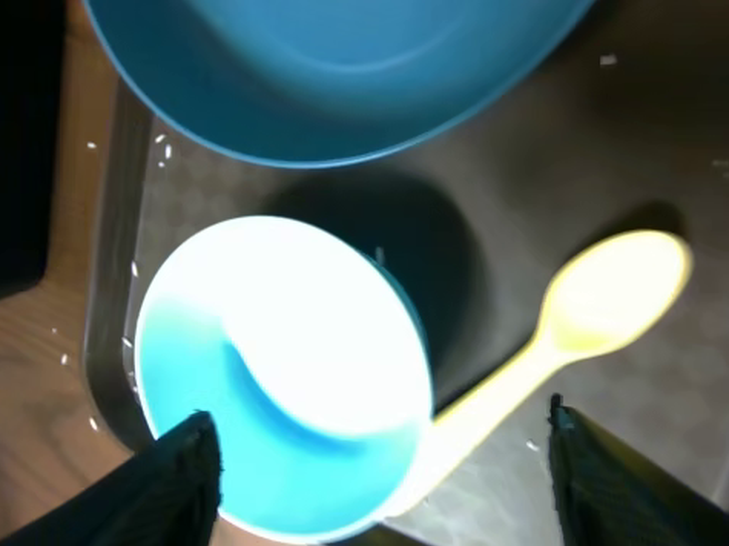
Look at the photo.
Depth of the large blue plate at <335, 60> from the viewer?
About 20.4 cm

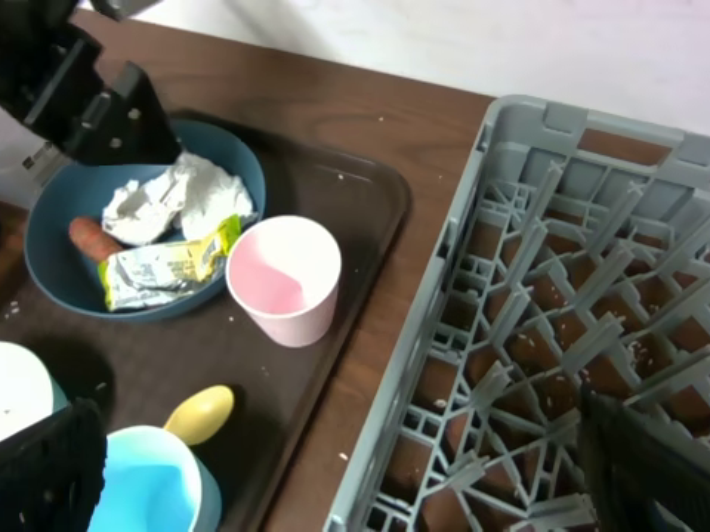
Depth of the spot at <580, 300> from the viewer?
About 36.5 cm

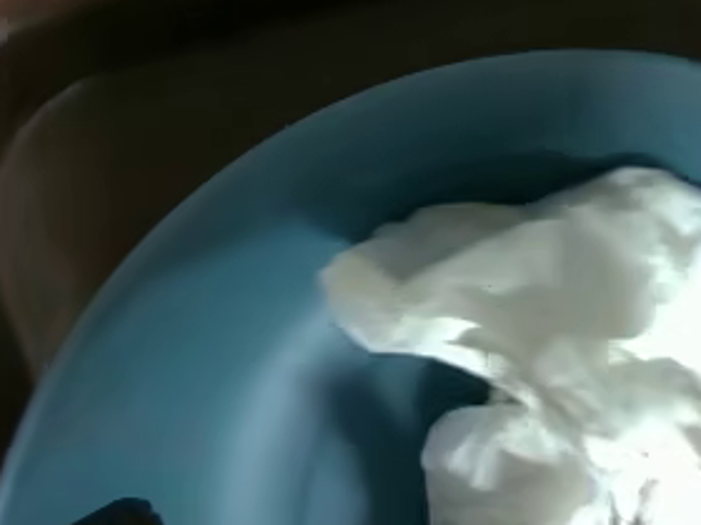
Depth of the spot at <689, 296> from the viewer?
About 14.6 cm

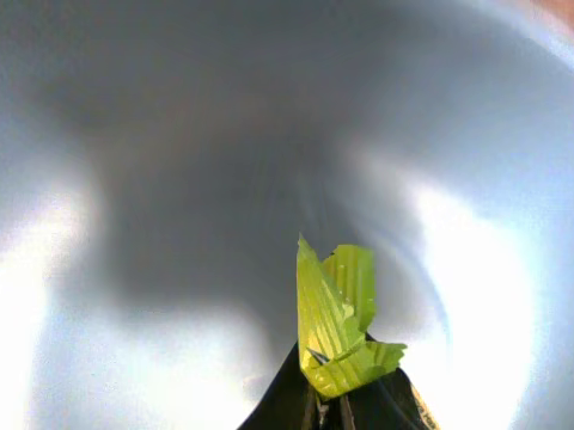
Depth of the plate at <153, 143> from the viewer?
About 9.6 cm

